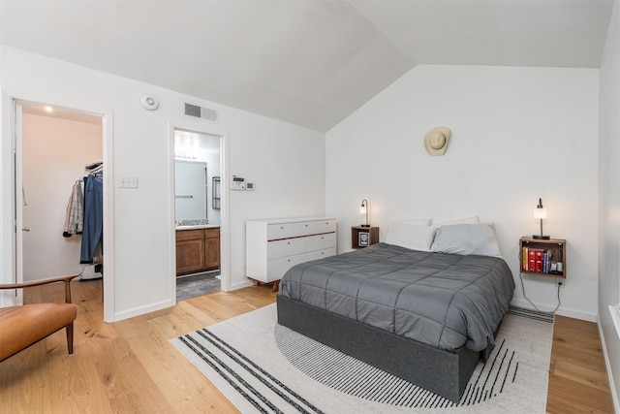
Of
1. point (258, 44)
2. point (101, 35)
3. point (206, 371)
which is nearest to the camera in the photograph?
point (206, 371)

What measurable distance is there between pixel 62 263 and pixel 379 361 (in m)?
4.61

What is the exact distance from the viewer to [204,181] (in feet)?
18.2

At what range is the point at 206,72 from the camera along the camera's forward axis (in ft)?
10.1

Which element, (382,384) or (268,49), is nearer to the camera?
(382,384)

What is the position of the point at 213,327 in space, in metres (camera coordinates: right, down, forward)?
(-0.90, 1.12, 2.70)

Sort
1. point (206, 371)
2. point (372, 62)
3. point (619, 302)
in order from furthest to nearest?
point (372, 62), point (206, 371), point (619, 302)

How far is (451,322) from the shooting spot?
169cm

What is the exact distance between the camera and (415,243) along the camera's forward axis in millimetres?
3463

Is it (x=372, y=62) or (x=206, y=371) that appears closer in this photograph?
(x=206, y=371)

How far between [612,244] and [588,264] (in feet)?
4.29

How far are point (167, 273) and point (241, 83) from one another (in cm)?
231

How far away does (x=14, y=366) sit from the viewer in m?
2.05

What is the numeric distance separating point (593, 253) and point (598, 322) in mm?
641

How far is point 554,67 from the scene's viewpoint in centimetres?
297

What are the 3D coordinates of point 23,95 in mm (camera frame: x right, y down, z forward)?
(-2332, -907, 2359)

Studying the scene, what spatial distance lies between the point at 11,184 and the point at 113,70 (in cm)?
131

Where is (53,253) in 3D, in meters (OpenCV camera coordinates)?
(-3.64, 0.66, 4.12)

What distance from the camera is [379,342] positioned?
1.97 meters

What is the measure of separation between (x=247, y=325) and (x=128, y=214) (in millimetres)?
1622

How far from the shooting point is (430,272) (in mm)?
2418

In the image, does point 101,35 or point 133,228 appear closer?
point 101,35

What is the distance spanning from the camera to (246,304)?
10.8 feet
